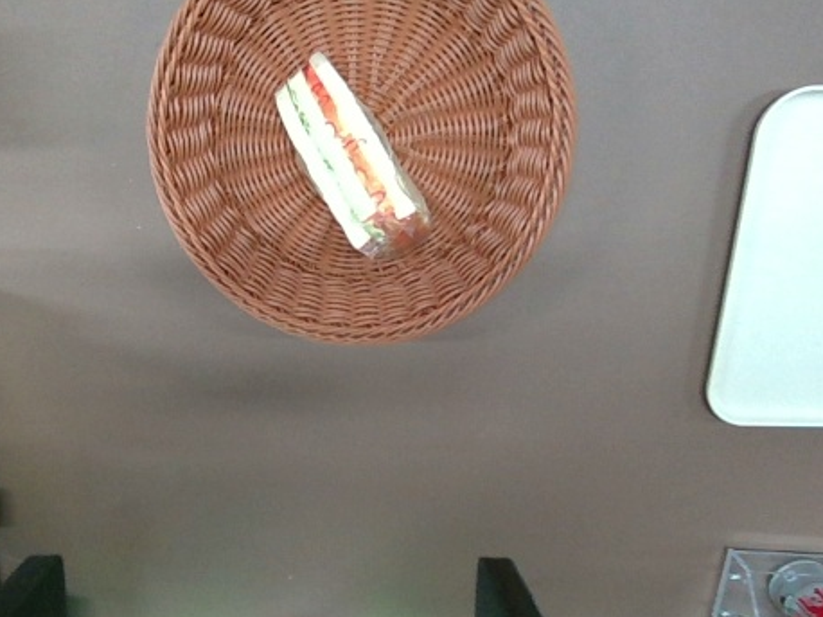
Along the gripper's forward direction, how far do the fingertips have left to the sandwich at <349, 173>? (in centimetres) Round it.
30 centimeters

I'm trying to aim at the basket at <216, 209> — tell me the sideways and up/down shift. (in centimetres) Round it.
7 centimeters to the left; 9 centimeters up

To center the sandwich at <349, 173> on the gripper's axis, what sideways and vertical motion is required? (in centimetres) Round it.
3 centimeters to the right; 11 centimeters up

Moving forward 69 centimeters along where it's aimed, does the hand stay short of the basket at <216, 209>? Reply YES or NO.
NO

